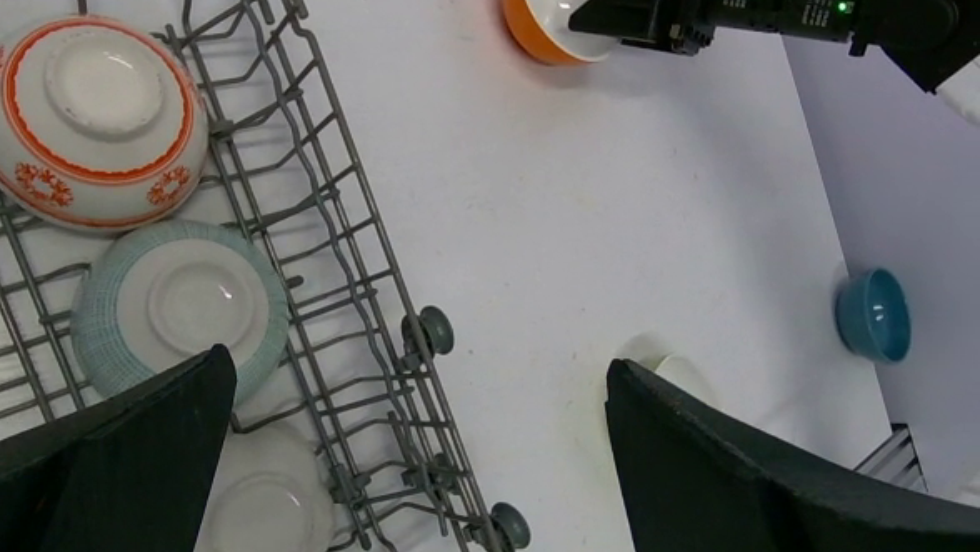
Pulling the blue-patterned bowl at (182, 287) toward the side edge of the photo it's farthest from: right or left?
Answer:
right
Ignoring the half of the frame that the blue-patterned bowl at (182, 287) is missing from, which half remains to look at, right or left?
Answer:
left
To set a cup down as far from the white round bowl at (89, 129) as possible, which side of the image should it go on, right or left?
Answer:
right
